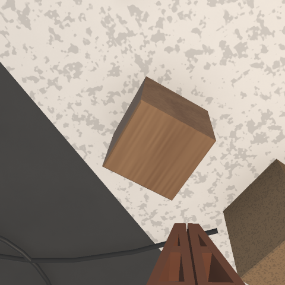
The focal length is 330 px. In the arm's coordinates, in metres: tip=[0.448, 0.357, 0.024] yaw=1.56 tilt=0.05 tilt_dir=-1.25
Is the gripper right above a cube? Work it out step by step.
Cube: pixel (160, 140)
Where the gripper would land: (180, 155)
Offset right in the picture ≈ -0.013 m
Offset up in the picture ≈ 0.010 m
Picture right, in the arm's axes = (cos(yaw), sin(yaw)) = (cos(1.56), sin(1.56)) = (0.011, 1.000)
Picture up, in the arm's axes = (-sin(yaw), cos(yaw)) = (-1.000, 0.011)
Move = offset right × picture right + offset up × picture up = -0.013 × (0.011, 1.000) + 0.010 × (-1.000, 0.011) = (-0.010, -0.013) m
New position = tip + move = (0.448, 0.357) + (-0.010, -0.013) = (0.438, 0.344) m
Length of the move = √((-0.010)² + (-0.013)²) = 0.016 m
Lined up (within 0.02 m)? 0.016 < 0.02, so yes
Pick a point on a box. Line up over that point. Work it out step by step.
Box: pixel (282, 230)
Where the gripper would land: (180, 155)
Offset right in the picture ≈ 0.066 m
Offset up in the picture ≈ -0.043 m
Picture right, in the arm's axes = (cos(yaw), sin(yaw)) = (cos(1.56), sin(1.56)) = (0.011, 1.000)
Picture up, in the arm's axes = (-sin(yaw), cos(yaw)) = (-1.000, 0.011)
Move = offset right × picture right + offset up × picture up = 0.066 × (0.011, 1.000) + (-0.043) × (-1.000, 0.011) = (0.044, 0.066) m
New position = tip + move = (0.448, 0.357) + (0.044, 0.066) = (0.492, 0.423) m
Length of the move = √(0.044² + 0.066²) = 0.079 m
Lined up to begin with (within 0.02 m)? 0.079 ≥ 0.02, so no
